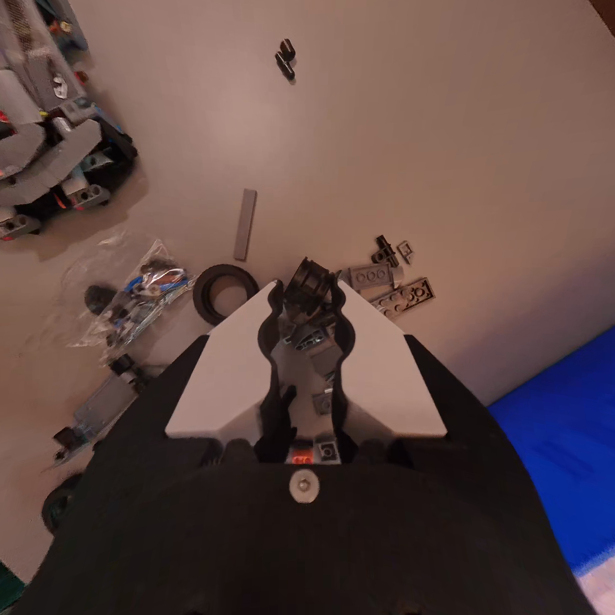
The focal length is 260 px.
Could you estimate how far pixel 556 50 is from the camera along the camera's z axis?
0.559ft

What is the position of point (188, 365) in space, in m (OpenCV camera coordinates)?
(-0.037, 0.018, 0.080)

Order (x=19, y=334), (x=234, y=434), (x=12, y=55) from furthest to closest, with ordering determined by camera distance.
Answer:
(x=19, y=334) > (x=12, y=55) > (x=234, y=434)

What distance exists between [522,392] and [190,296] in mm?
244

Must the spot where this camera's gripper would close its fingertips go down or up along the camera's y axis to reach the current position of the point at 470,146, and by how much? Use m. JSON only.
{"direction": "up", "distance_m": 0.095}

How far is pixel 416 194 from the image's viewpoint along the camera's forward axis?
7.04 inches

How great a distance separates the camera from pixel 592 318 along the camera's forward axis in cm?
18.6

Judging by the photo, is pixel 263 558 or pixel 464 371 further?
pixel 464 371

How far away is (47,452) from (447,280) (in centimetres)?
32.3

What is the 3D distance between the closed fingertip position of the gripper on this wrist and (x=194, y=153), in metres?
0.12

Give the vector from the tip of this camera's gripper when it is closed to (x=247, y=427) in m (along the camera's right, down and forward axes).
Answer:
(-0.016, 0.046, -0.085)

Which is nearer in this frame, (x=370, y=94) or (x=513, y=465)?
(x=513, y=465)

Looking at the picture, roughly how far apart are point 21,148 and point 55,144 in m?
0.02

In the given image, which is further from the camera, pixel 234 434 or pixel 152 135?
pixel 152 135

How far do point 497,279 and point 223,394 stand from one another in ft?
0.66

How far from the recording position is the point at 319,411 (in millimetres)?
191

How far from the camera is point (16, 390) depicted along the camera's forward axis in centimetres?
19.0

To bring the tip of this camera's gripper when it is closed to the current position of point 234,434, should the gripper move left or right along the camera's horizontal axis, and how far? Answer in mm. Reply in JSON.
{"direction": "left", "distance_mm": 19}

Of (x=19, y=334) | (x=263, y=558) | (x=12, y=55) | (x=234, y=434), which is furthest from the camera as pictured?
(x=19, y=334)

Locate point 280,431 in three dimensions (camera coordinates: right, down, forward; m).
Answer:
(-0.020, 0.091, 0.190)

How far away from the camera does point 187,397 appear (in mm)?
70

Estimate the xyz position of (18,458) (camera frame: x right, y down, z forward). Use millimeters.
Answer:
(-218, 114, 195)

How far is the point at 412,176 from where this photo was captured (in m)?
0.18

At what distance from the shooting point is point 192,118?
0.571 feet

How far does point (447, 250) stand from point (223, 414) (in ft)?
0.59

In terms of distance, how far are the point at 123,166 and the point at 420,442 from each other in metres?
0.23

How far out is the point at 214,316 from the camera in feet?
0.57
